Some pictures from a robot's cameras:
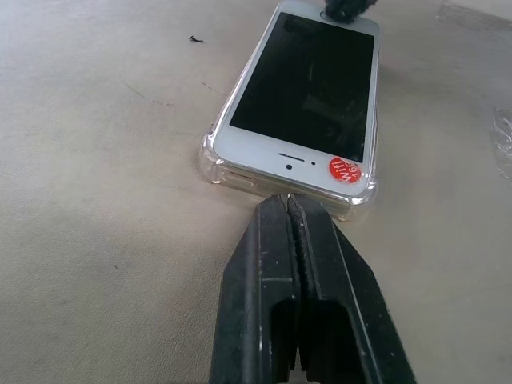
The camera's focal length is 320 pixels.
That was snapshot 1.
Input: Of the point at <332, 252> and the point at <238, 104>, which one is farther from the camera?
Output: The point at <238, 104> is more distant.
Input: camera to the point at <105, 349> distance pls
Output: The depth is 0.077 meters.
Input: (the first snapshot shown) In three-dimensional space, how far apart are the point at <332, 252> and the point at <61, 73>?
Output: The distance is about 0.132 meters.
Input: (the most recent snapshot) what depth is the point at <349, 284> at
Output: About 0.061 meters from the camera.
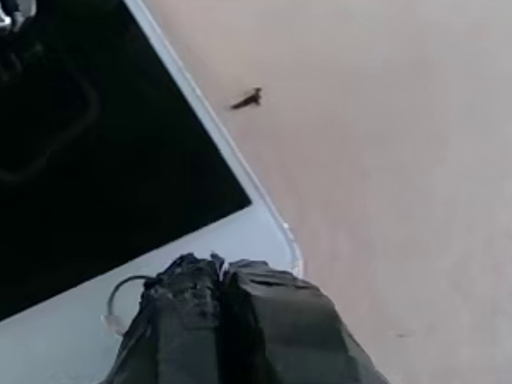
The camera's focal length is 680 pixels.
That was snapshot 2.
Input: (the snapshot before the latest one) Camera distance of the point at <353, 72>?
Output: Roughly 0.140 meters from the viewpoint.
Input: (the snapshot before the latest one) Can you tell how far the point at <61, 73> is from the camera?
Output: Looks like 0.131 meters.
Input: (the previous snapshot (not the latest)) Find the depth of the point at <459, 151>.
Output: Around 0.135 meters.
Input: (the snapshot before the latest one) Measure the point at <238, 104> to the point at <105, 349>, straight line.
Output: It comes to 0.091 meters.
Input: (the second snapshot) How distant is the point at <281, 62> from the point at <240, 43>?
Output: Somewhere around 0.009 meters.
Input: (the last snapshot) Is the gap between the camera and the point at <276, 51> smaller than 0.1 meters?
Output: No.
